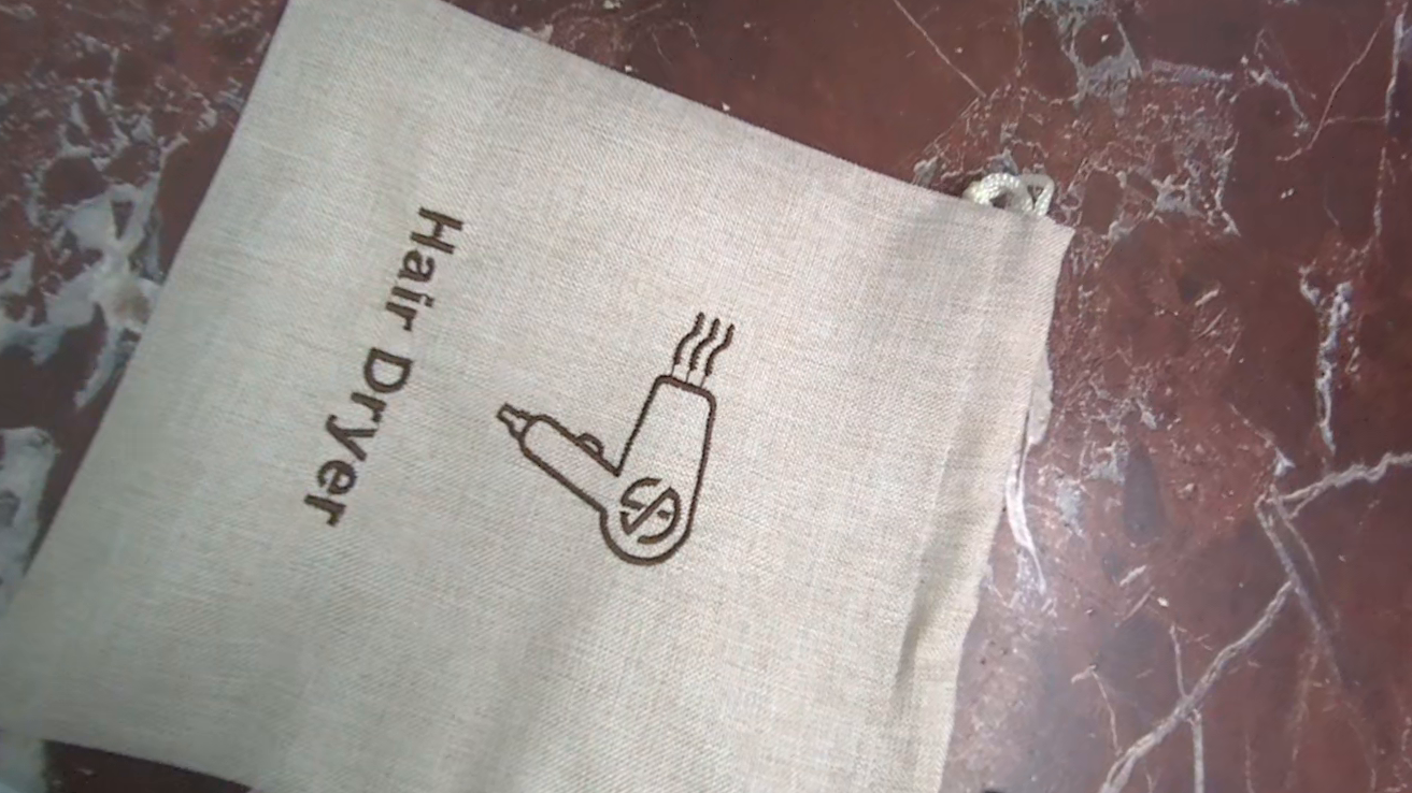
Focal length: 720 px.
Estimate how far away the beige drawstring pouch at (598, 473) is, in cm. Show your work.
Physical span ≈ 24.7 cm
Opposite edges: (145, 334), (976, 590)
Span in pixels = √((976 − 145)² + (590 − 334)²) = 870 px
Distance from the camera = focal length × physical span / span in pixels = 720 × 24.7 / 870 = 20.4 cm
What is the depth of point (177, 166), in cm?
21.4
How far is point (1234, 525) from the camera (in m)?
0.235
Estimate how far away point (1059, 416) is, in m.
0.235
